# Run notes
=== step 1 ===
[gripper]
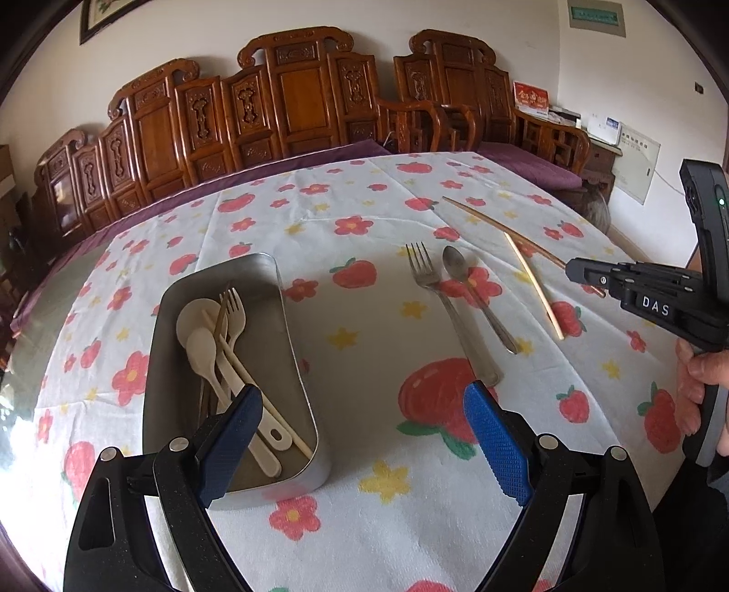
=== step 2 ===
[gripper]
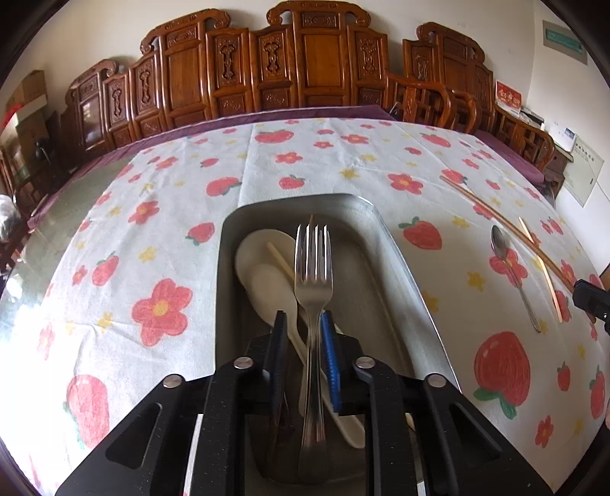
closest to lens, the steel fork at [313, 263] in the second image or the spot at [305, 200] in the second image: the steel fork at [313, 263] in the second image
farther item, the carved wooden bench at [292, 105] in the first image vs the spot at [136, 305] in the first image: the carved wooden bench at [292, 105] in the first image
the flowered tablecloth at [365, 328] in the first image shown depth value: 0.252 m
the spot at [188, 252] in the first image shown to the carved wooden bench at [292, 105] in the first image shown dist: 0.989 m
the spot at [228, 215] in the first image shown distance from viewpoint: 0.448 m
